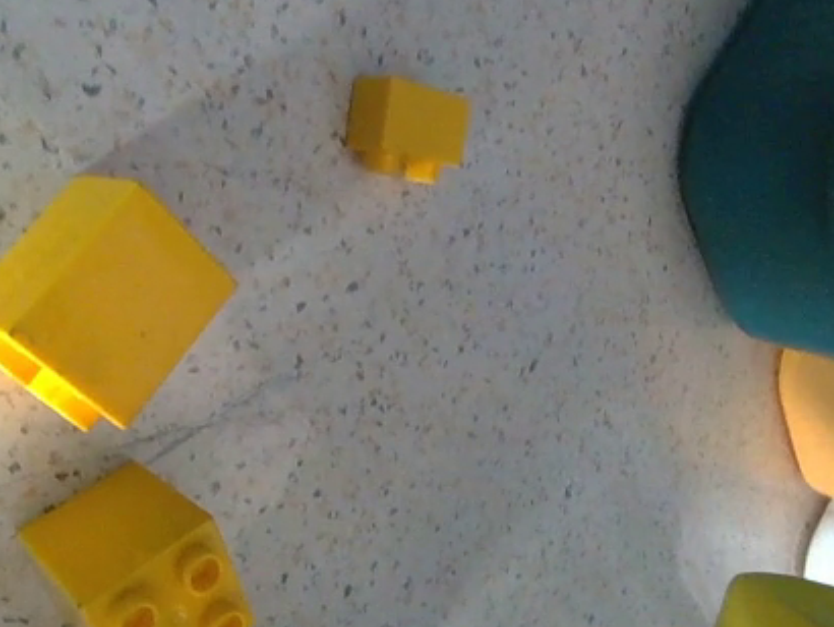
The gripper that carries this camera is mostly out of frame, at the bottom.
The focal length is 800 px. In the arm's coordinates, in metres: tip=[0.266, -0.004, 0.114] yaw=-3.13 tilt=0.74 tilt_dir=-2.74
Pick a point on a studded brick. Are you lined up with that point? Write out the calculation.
Studded brick: at (147, 581)
Where the gripper would land, going straight down: (14, 398)
Offset right in the picture ≈ 0.010 m
Offset up in the picture ≈ -0.031 m
Picture right, in the arm's axes = (cos(yaw), sin(yaw)) = (cos(-3.13), sin(-3.13)) = (-1.000, -0.012)
Picture up, in the arm's axes = (-sin(yaw), cos(yaw)) = (0.012, -1.000)
Move = offset right × picture right + offset up × picture up = 0.010 × (-1.000, -0.012) + (-0.031) × (0.012, -1.000) = (-0.010, 0.031) m
New position = tip + move = (0.266, -0.004) + (-0.010, 0.031) = (0.256, 0.027) m
Distance to move = √((-0.010)² + 0.031²) = 0.033 m
Lined up (within 0.02 m)? 0.033 ≥ 0.02, so no
